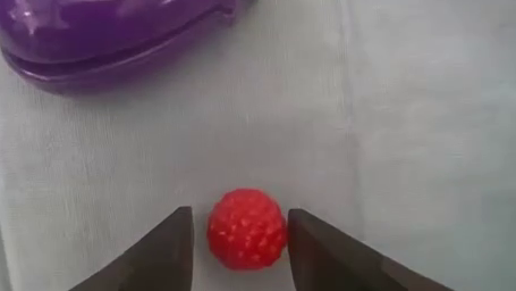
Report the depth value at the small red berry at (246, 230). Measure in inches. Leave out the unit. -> 4.0
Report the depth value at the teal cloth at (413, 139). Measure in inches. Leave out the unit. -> 4.6
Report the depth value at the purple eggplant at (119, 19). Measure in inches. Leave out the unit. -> 3.3
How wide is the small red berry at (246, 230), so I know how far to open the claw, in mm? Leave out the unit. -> 23
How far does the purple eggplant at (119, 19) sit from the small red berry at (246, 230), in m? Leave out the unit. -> 0.062
